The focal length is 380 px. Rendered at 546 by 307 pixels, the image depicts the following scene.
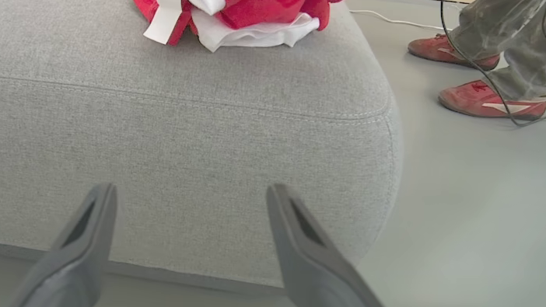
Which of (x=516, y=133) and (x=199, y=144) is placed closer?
(x=199, y=144)

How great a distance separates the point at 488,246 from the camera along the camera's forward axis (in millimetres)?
686

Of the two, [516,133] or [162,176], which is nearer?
[162,176]

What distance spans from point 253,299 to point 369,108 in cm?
31.5

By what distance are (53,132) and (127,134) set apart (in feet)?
0.232

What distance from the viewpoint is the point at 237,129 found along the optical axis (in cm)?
32.9

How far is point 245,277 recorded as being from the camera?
41.4cm

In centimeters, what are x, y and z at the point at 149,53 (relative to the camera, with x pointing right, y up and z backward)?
(-11.1, 9.2, -33.1)

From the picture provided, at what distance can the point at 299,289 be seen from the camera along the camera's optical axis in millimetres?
92

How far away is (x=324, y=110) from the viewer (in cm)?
34.3

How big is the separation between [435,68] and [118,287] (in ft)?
3.656

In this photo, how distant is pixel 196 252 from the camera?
387 millimetres

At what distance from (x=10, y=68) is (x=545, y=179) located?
38.52 inches

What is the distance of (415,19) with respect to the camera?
1.560 meters

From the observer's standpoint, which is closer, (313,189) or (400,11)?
(313,189)

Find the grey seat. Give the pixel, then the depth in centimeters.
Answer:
(138, 106), 31.7 centimeters

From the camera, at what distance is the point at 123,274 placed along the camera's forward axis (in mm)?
492

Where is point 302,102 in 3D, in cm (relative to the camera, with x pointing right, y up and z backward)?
(2.5, 4.5, -34.0)
